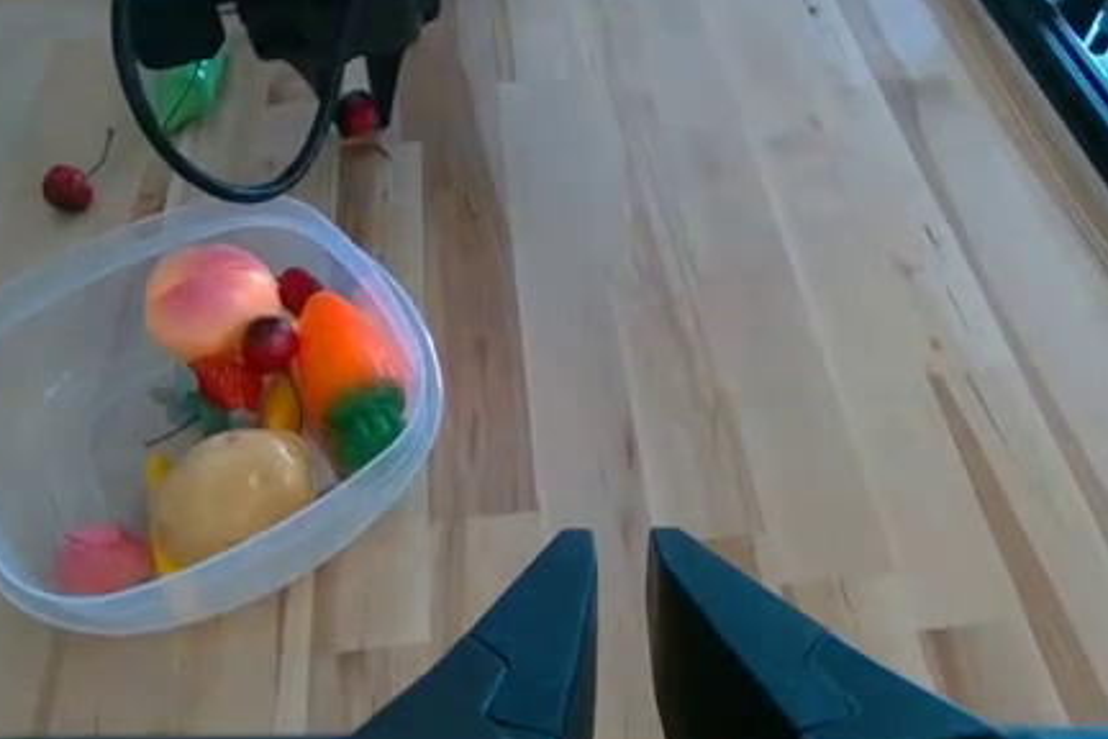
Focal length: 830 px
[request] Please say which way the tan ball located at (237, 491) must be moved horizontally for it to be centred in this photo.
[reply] Right
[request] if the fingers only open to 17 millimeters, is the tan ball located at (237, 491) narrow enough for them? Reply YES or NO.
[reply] NO
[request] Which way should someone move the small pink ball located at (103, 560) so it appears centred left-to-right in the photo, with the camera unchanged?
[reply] Right
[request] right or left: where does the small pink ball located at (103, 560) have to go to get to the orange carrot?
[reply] Right
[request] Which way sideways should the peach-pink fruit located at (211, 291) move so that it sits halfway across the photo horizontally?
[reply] Right
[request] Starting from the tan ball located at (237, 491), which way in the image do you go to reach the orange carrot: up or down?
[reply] Up
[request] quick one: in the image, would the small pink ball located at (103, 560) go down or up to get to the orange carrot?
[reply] Up
